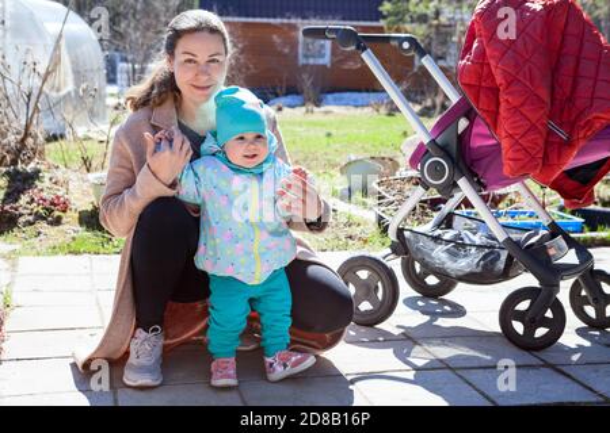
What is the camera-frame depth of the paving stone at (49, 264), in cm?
450.4
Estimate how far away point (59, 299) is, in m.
3.889
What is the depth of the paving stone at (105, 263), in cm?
458.4
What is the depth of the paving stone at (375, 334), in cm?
354.7
